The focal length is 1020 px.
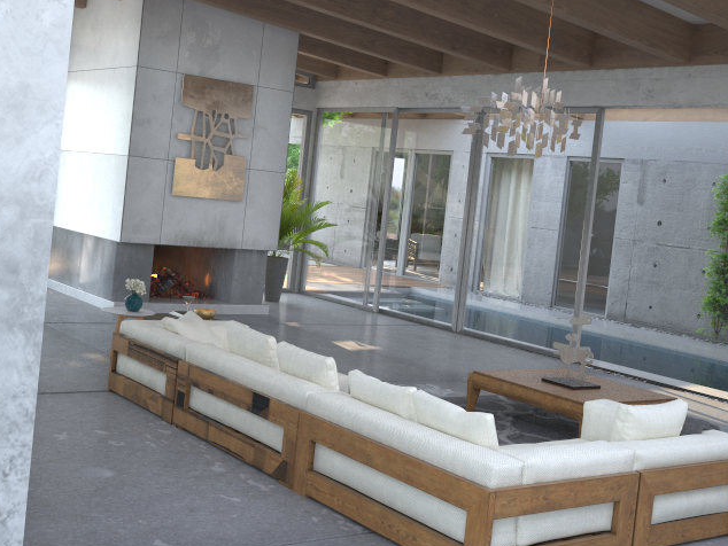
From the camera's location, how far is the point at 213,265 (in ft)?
40.6

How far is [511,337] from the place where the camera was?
38.7 ft

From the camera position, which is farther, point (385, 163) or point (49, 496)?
point (385, 163)

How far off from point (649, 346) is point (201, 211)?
6.23 metres

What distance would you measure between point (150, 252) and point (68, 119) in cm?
225

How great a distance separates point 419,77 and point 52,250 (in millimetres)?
5112

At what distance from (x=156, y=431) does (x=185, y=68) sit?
19.4 ft

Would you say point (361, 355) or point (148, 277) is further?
point (148, 277)

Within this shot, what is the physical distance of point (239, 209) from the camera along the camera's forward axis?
1177cm

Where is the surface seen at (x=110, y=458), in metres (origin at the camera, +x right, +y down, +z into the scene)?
(-1.38, 1.01, 5.55)

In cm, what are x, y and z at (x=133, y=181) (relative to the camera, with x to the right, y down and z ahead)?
(-250, -99, 1091)

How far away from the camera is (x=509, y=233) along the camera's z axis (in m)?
11.9

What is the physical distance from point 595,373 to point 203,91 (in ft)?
17.0

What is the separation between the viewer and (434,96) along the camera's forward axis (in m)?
12.7

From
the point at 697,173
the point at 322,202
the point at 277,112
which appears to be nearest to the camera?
the point at 277,112

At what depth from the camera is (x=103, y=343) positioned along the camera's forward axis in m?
9.03

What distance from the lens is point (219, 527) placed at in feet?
15.4

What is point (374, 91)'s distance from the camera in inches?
538

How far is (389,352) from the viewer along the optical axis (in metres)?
10.3

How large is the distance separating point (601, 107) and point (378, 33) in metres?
2.80

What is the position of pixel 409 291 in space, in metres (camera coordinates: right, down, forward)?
(0.58, 0.24, 13.20)

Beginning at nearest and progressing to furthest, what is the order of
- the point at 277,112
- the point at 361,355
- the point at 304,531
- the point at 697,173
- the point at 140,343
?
the point at 304,531
the point at 140,343
the point at 361,355
the point at 277,112
the point at 697,173
